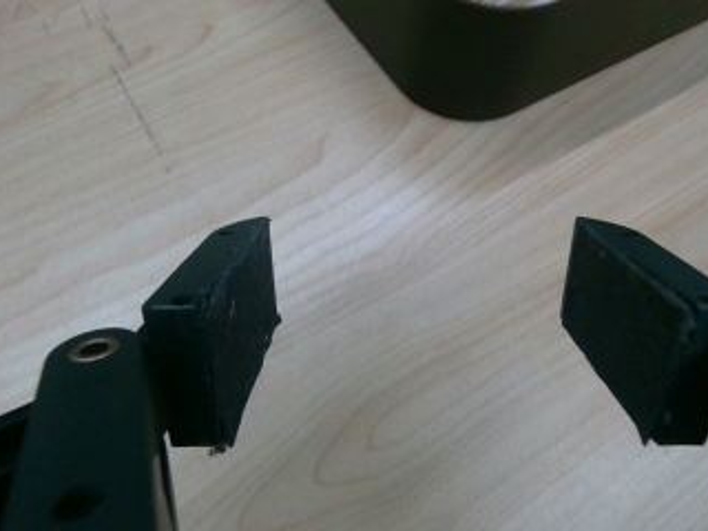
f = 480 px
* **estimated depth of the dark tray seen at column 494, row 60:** 200 millimetres
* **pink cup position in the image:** pink cup not visible
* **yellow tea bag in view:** 0
